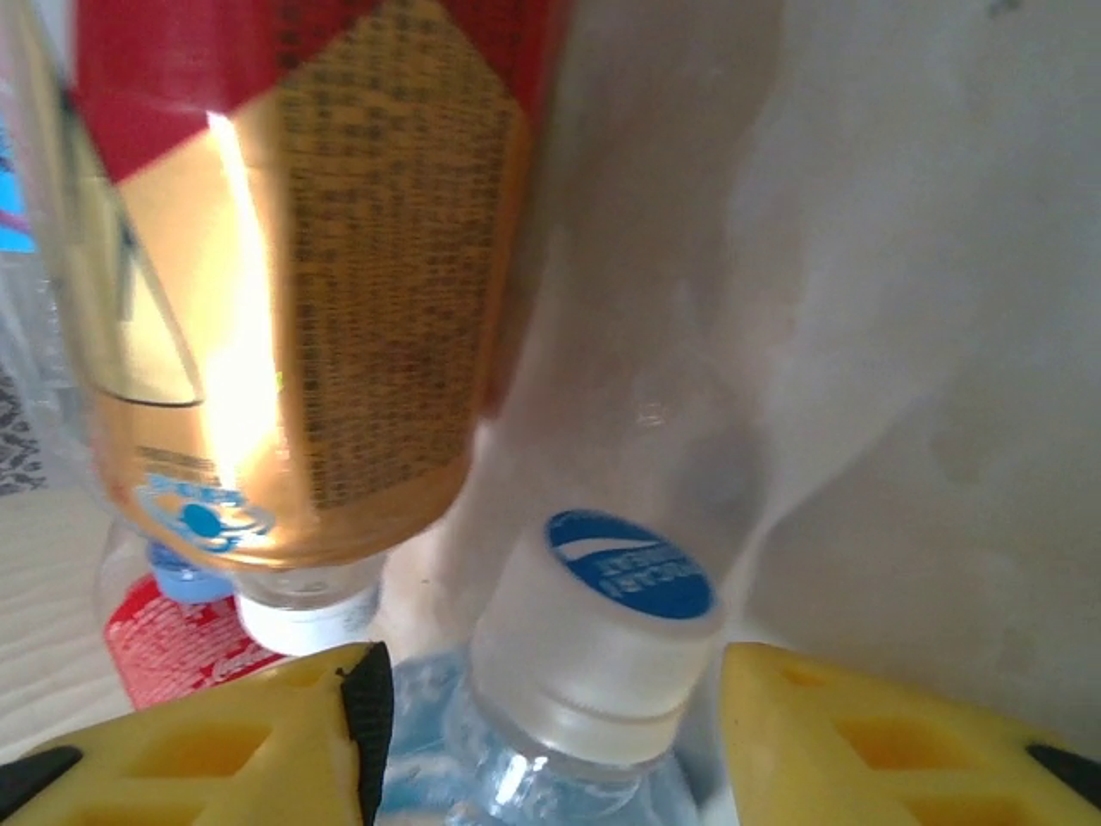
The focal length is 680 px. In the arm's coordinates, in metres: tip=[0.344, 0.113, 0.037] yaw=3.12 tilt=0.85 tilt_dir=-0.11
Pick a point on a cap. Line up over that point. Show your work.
Cap: pixel (597, 627)
Spot straight below the gripper: (555, 676)
Offset right in the picture ≈ 0.005 m
Offset up in the picture ≈ 0.010 m
Picture right, in the arm's axes = (cos(yaw), sin(yaw)) = (cos(3.12), sin(3.12)) = (-1.000, 0.022)
Picture up, in the arm's axes = (-sin(yaw), cos(yaw)) = (-0.022, -1.000)
Move = offset right × picture right + offset up × picture up = 0.005 × (-1.000, 0.022) + 0.010 × (-0.022, -1.000) = (-0.005, -0.010) m
Goal = tip + move = (0.344, 0.113) + (-0.005, -0.010) = (0.339, 0.103) m
Length of the move = √((-0.005)² + (-0.010)²) = 0.011 m
Already lined up (within 0.02 m)? 0.011 < 0.02, so yes
